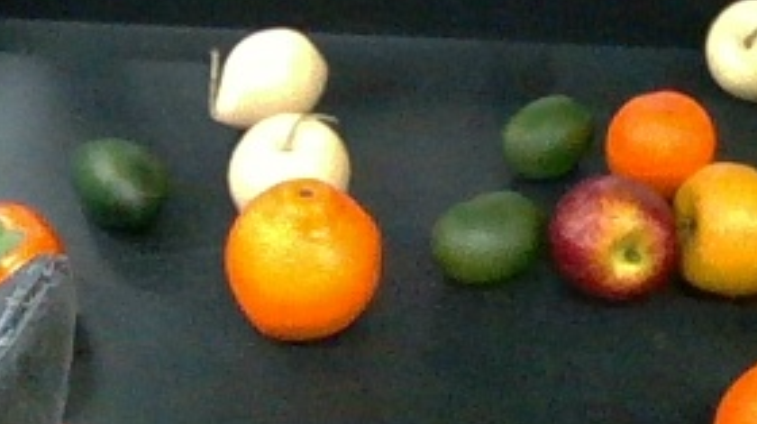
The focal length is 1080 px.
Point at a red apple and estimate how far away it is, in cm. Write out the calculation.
Pixel: (612, 225)
Opposite edges: (550, 239), (677, 239)
Size in pixels = 677 - 550 = 127 px
Real size ≈ 8.1 cm
Depth = focal length × real size / size in pixels = 1080 × 8.1 / 127 = 68.9 cm
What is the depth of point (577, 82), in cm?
92.6
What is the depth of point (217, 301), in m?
0.71
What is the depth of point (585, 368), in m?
0.65
